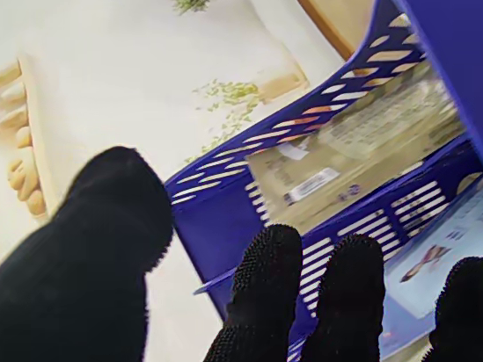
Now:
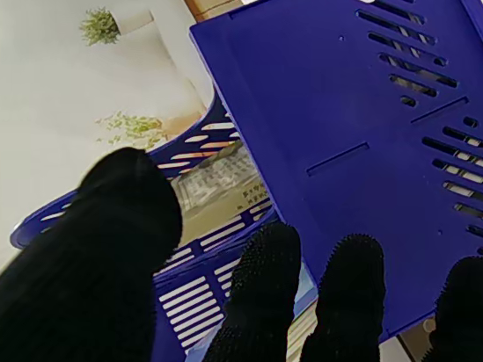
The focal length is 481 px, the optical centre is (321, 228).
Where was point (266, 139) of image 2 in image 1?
[463, 66]
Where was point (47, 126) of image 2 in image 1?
[148, 99]
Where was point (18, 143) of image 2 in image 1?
[122, 117]
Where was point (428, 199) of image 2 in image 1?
out of view
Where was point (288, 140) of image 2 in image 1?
out of view
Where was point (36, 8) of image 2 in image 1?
out of view
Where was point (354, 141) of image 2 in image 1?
out of view
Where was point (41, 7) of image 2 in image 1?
out of view
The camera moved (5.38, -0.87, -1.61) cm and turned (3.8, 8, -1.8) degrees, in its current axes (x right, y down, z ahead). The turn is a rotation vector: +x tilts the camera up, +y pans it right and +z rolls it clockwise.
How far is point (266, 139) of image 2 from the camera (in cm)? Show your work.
In image 1: (463, 66)
Lens distortion: small
Without the rotation = (463, 66) rotated by (-3.8, -8, 1.8) degrees = (395, 108)
Shift in x = 395 - 266 = 129 px
Pixels from centre = 395 - 321 = 74 px
Depth = (focal length * move right - pixels from centre * move ahead) / shift = (481 * 5.38 - 74 * (-1.61)) / 129 = (2587.78 - (-119.14)) / 129 = 2706.92 / 129 = 21.0 cm
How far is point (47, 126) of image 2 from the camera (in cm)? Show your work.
In image 1: (148, 99)
Lens distortion: small
Without the rotation = (148, 99) rotated by (-3.8, -8, 1.8) degrees = (75, 119)
Shift in x = 75 - 47 = 28 px
Pixels from centre = 75 - 321 = -246 px
Depth = (focal length * move right - pixels from centre * move ahead) / shift = (481 * 5.38 - (-246) * (-1.61)) / 28 = (2587.78 - 396.06) / 28 = 2191.72 / 28 = 78.3 cm
